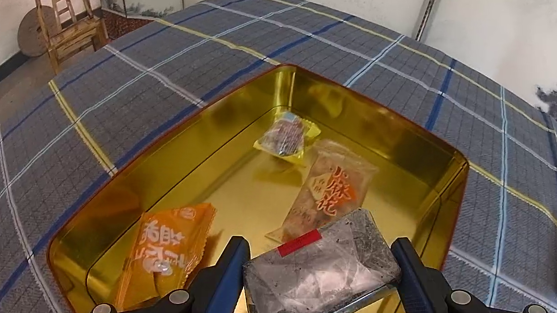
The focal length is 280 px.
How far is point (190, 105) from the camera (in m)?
0.252
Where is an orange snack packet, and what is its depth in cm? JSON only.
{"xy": [169, 245], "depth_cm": 12.7}
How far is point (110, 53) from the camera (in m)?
0.306
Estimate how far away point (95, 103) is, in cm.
23.5
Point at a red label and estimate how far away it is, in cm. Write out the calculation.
Position in the image: (311, 237)
Edges: (278, 252), (319, 232)
Apparent span = √((319 - 278)² + (252 - 232)²) = 46 px
True span ≈ 1.8 cm
Depth = focal length · true span / apparent span = 280 · 1.8 / 46 = 11.0 cm
